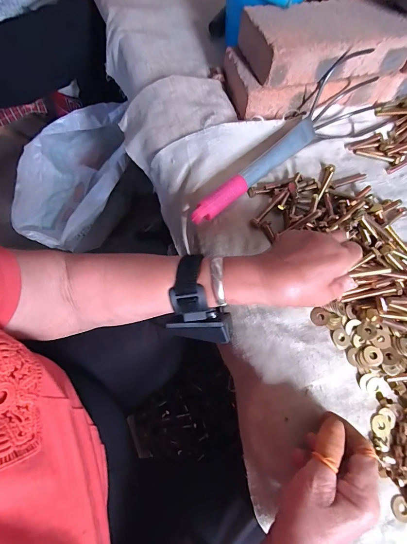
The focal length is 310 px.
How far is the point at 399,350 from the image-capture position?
0.36 metres

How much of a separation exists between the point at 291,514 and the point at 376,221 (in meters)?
0.33

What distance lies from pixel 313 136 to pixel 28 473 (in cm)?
51.7

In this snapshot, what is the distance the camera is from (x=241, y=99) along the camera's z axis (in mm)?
453

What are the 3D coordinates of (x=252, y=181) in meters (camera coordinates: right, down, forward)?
(0.067, -0.122, 0.422)

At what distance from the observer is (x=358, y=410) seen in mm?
343

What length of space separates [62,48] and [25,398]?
78.8 centimetres

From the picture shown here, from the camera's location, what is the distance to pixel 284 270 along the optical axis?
0.969 ft

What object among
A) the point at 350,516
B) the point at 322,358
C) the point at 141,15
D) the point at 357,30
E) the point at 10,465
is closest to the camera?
the point at 10,465

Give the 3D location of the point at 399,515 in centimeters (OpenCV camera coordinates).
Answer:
(19.3, 23.9, 30.6)

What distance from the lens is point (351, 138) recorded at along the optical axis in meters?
0.48

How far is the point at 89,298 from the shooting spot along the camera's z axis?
305mm

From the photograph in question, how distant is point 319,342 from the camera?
35.8cm

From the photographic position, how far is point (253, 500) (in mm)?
342

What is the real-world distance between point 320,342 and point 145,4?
634mm

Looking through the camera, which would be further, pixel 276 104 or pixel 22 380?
pixel 276 104

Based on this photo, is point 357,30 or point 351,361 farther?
point 357,30

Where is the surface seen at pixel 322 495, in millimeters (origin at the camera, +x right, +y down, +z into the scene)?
(96, 180, 251)

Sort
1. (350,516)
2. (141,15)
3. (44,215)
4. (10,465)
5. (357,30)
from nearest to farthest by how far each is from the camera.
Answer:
(10,465) < (350,516) < (357,30) < (141,15) < (44,215)

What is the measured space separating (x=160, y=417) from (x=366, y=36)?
2.288 feet

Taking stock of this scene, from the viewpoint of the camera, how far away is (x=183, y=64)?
20.41 inches

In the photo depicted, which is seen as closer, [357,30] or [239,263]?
[239,263]

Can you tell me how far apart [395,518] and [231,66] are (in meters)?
0.59
